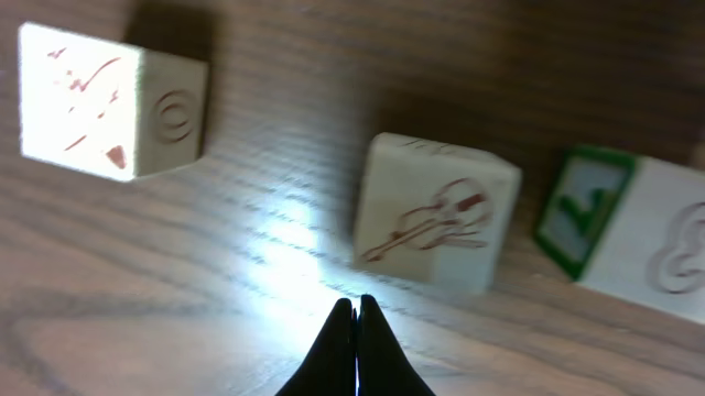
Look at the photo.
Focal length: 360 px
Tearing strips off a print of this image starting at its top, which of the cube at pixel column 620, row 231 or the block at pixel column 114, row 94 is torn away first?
The block

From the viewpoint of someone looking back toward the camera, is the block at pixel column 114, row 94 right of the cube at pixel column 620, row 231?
Yes

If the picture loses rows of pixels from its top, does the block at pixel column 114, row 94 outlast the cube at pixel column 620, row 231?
No

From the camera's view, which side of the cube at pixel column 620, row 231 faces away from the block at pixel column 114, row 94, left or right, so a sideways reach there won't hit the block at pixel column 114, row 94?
Right

